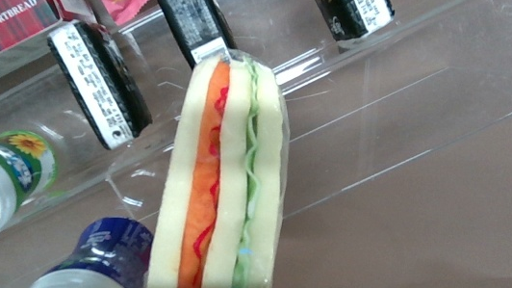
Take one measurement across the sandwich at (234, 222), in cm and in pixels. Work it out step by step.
Physical size ≈ 5.3 cm
Endpoints: (160, 208), (278, 231)
Apparent size = √((278 - 160)² + (231 - 208)²) = 120 px
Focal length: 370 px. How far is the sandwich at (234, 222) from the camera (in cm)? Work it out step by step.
Distance from the camera = focal length × physical size / apparent size = 370 × 5.3 / 120 = 16.3 cm
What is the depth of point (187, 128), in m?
0.178
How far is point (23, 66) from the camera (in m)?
0.323
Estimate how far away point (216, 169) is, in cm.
17.2
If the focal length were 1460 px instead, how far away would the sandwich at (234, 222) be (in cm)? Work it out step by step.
Distance from the camera = focal length × physical size / apparent size = 1460 × 5.3 / 120 = 64.5 cm
